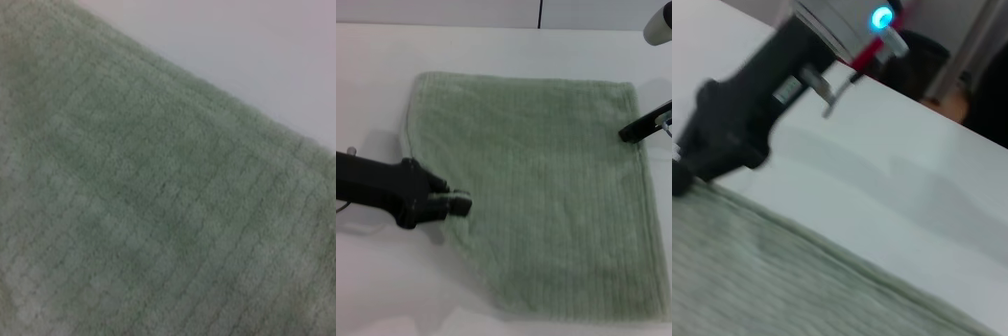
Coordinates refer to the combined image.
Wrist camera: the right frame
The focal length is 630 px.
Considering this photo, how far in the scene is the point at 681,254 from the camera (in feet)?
1.23

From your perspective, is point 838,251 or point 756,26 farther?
point 756,26

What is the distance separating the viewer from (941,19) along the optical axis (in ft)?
9.00

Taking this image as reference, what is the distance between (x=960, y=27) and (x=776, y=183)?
240.9 cm

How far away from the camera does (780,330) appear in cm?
35.8

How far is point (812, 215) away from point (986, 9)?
244.1 cm

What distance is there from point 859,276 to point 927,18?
2449 mm

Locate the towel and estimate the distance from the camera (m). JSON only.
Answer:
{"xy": [696, 303], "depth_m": 0.347}

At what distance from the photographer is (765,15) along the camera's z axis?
4.001ft

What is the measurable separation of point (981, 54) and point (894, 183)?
2384 mm

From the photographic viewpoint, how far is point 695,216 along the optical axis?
1.351ft

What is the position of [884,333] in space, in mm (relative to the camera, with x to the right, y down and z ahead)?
(27, 103, 396)

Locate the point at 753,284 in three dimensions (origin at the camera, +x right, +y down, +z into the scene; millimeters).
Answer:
(-52, 70, 380)

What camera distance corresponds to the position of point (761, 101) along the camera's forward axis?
15.25 inches

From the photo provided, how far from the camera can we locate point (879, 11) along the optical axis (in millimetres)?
377

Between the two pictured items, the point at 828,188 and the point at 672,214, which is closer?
the point at 672,214

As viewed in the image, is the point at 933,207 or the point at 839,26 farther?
the point at 933,207

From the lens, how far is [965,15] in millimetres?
2727
